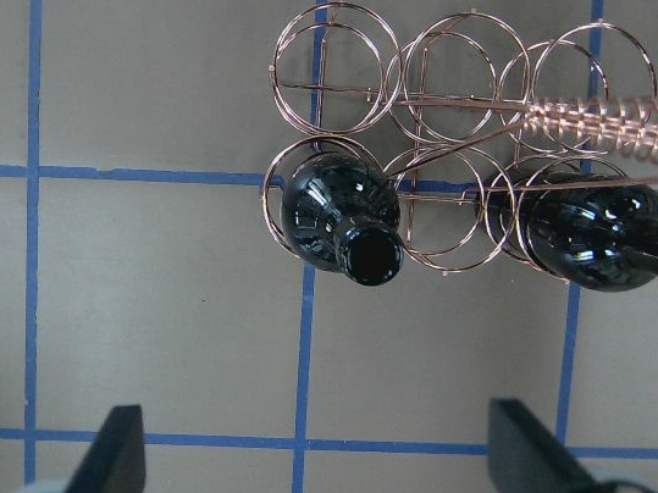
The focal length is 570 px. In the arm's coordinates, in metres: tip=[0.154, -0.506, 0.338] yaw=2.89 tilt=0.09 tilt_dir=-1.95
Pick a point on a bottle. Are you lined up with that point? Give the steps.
Bottle: at (338, 201)
Going straight down, the gripper lands at: (281, 261)
Gap right in the image ≈ 0.029 m
Gap up in the image ≈ 0.055 m
Image right, in the arm's axes = (cos(yaw), sin(yaw)) = (cos(2.89), sin(2.89)) = (-0.969, 0.249)
Image up, in the arm's axes = (-sin(yaw), cos(yaw)) = (-0.249, -0.969)
Move = gap right * image right + gap up * image up = 0.029 * (-0.969, 0.249) + 0.055 * (-0.249, -0.969) = (-0.042, -0.046) m
Goal = tip + move = (0.154, -0.506) + (-0.042, -0.046) = (0.112, -0.552) m
Distance to move = sqrt((-0.042)^2 + (-0.046)^2) = 0.062 m
Lined up (within 0.02 m)? 0.062 >= 0.02, so no
